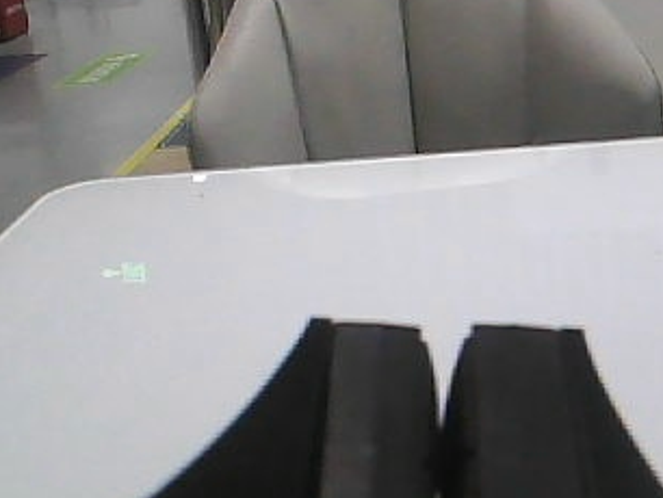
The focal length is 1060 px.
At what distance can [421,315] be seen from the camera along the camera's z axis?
2.022 ft

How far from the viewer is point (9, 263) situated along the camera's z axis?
2.530ft

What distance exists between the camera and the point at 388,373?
4.17 inches

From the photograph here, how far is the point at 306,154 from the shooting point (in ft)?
3.829

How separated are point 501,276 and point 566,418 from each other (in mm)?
564

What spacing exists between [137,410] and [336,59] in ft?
2.265

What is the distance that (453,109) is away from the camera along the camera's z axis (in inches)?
46.61

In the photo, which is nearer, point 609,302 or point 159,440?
point 159,440

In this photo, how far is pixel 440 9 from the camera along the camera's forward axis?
3.855ft

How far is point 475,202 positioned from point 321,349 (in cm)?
68.7

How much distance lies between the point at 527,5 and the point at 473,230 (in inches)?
19.52

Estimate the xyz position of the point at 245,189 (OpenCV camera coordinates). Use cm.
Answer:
(-6.9, -4.9, 87.1)

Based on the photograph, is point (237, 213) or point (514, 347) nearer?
point (514, 347)

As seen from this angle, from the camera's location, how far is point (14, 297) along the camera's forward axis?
2.334 feet

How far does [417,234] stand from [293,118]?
0.449 m

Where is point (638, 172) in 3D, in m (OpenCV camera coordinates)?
(0.238, -0.059, 0.807)

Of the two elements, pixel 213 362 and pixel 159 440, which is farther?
pixel 213 362

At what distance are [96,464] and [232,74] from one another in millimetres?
661

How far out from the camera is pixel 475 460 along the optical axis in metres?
0.091

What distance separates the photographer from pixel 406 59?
47.09 inches

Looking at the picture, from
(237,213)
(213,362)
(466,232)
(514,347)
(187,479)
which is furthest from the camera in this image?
(237,213)

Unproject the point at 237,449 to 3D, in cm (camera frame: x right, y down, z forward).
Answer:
(-0.8, 1.7, 9.2)

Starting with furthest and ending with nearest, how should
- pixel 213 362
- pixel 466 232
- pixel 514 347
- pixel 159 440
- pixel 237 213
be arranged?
pixel 237 213 → pixel 466 232 → pixel 213 362 → pixel 159 440 → pixel 514 347
